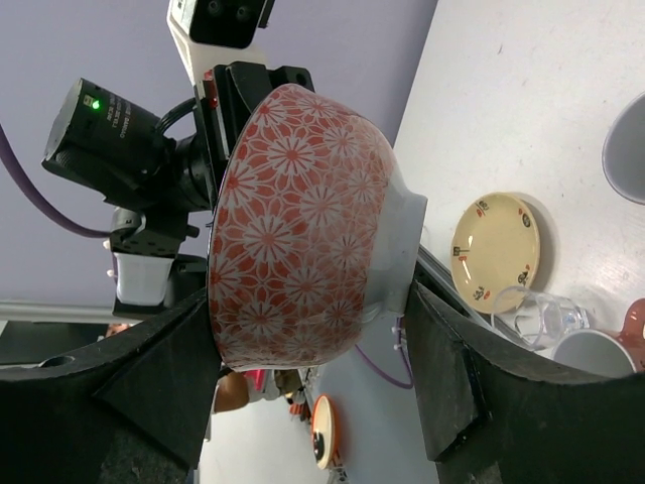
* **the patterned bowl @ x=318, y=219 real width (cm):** 7
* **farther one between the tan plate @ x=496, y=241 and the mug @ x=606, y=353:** tan plate
